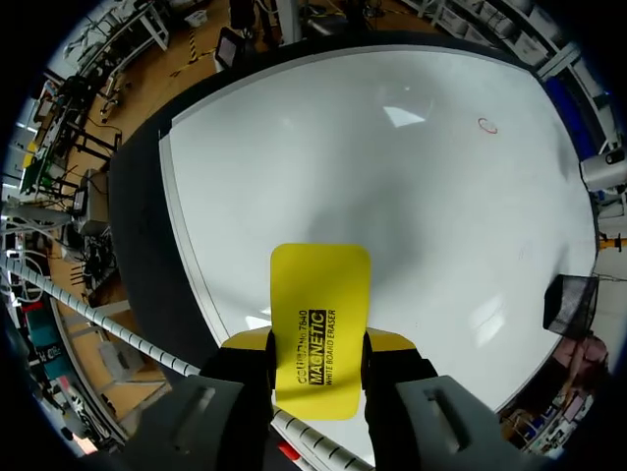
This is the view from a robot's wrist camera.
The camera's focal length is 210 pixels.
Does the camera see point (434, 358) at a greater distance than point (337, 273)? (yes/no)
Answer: yes
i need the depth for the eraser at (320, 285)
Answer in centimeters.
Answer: 9.0 cm from the camera.
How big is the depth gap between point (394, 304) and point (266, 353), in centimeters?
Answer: By about 8.5 cm.
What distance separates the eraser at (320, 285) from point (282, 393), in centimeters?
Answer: I'd say 6.3 cm.
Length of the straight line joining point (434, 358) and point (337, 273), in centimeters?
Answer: The distance is about 16.2 cm.
